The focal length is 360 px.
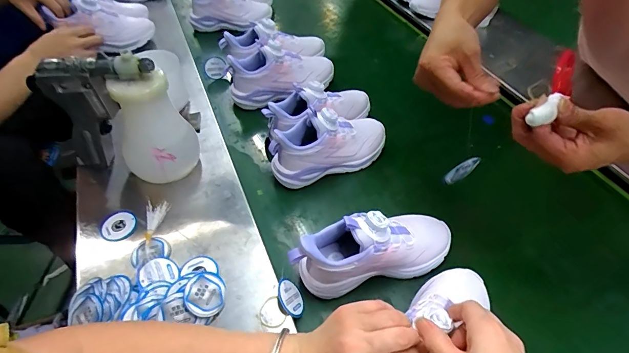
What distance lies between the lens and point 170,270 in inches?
18.02

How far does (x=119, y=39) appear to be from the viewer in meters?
0.719

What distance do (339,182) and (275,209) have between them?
11.3 centimetres

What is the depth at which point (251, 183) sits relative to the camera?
0.592m

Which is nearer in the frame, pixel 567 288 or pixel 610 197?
pixel 567 288

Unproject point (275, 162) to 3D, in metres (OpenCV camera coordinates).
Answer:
(-0.062, -0.022, 0.573)

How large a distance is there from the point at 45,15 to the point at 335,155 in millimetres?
626

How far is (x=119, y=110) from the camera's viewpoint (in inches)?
19.33

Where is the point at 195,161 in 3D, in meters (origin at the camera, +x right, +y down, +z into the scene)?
(-0.183, -0.023, 0.556)

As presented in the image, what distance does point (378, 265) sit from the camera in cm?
44.1

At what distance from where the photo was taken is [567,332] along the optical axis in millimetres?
455

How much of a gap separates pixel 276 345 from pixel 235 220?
214 mm

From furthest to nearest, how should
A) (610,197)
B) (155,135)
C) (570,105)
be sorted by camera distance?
(610,197)
(155,135)
(570,105)

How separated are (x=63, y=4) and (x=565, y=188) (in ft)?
3.156

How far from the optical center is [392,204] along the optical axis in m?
0.584

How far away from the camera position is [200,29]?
34.20 inches

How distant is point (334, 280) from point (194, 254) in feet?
0.628

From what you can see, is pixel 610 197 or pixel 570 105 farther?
pixel 610 197

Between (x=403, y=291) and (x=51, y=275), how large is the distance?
1.175 meters

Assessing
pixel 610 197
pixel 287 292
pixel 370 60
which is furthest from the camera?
pixel 370 60

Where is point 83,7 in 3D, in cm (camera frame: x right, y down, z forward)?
(-43.6, -31.8, 68.0)

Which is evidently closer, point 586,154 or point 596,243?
point 586,154

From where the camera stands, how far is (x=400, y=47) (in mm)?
877
